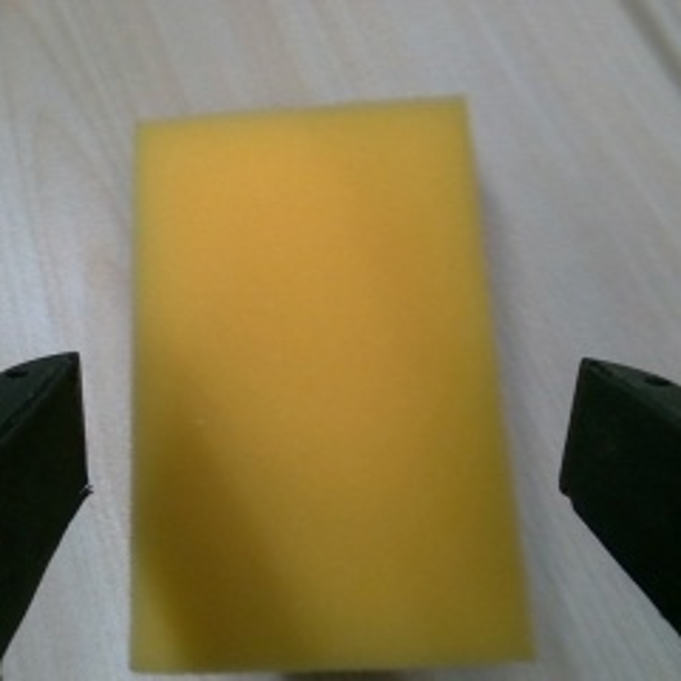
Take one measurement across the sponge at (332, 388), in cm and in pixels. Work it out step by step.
Physical span ~ 6.9 cm
Edge pixels: (133, 398), (496, 380)
Span in the image = sqrt((496 - 133)**2 + (398 - 380)**2) = 363 px
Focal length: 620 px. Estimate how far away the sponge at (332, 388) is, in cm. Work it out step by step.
Distance = focal length * physical span / span in the image = 620 * 6.9 / 363 = 11.8 cm
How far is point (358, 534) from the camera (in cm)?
11.1
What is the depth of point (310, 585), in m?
0.11
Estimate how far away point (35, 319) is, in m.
0.15
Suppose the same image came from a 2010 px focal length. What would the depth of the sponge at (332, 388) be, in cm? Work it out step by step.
Distance = focal length * physical span / span in the image = 2010 * 6.9 / 363 = 38.2 cm
